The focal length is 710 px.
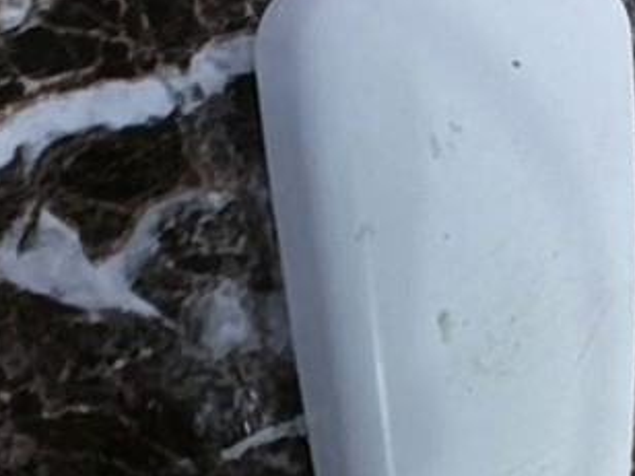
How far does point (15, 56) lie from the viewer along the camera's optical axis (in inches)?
2.72

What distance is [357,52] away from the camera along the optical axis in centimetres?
6.9

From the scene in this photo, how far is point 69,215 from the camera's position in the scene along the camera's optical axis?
7.4cm

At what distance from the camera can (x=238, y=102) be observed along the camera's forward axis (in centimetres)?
8.3

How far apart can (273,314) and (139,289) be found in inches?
0.70

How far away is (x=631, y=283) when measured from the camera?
0.096 m

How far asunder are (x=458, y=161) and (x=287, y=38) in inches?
0.91

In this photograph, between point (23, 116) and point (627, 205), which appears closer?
point (23, 116)

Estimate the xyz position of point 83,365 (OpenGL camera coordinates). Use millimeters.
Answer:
(-27, -14, -77)

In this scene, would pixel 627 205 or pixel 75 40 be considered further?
pixel 627 205

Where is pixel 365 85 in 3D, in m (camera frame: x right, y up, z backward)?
(0.005, 0.015, -0.070)

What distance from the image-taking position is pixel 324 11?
0.067m

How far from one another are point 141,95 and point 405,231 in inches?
1.30

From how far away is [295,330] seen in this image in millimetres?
79

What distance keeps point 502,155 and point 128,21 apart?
0.148 feet

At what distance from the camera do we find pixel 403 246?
0.074m

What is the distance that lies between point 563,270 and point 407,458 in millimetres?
32

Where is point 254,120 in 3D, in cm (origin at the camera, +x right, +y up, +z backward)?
(-0.8, 1.4, -8.4)

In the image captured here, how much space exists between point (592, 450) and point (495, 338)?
31 mm

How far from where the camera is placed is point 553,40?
0.082 m
